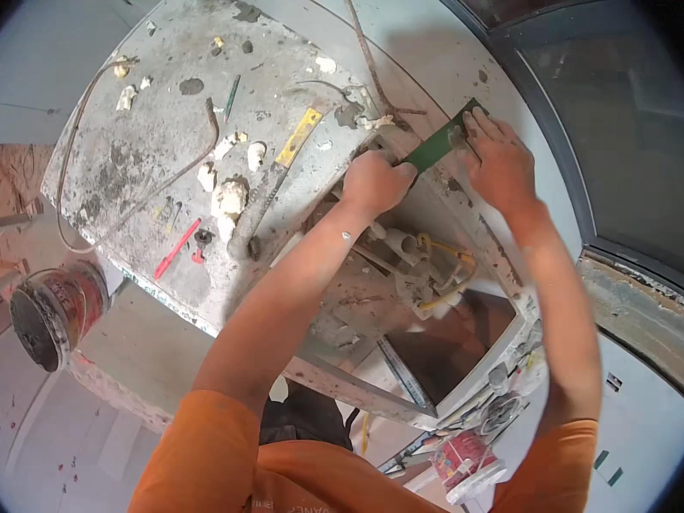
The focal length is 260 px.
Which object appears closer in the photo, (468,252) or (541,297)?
(541,297)

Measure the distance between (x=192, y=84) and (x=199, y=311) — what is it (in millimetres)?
417

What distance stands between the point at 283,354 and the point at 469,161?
1.214ft

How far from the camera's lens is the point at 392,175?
0.33m

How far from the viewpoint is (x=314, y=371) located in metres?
0.54

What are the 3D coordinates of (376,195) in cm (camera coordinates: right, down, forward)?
(4.4, -7.7, 32.6)

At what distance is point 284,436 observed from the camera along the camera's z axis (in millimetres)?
516

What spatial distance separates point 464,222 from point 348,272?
679 millimetres

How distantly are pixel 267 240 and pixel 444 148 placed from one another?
32.6cm

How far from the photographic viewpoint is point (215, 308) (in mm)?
443

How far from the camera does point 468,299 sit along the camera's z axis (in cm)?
133.5

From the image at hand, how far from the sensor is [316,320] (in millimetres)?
1298

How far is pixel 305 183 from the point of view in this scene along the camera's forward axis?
430mm

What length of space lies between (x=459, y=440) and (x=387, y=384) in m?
0.66

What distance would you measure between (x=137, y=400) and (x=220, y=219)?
1732 mm

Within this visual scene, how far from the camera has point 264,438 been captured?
1.630ft

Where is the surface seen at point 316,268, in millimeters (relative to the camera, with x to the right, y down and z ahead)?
(-29, 13, 293)

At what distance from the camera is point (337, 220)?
0.31 m

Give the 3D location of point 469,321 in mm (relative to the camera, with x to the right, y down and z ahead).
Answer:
(736, 366, 1352)
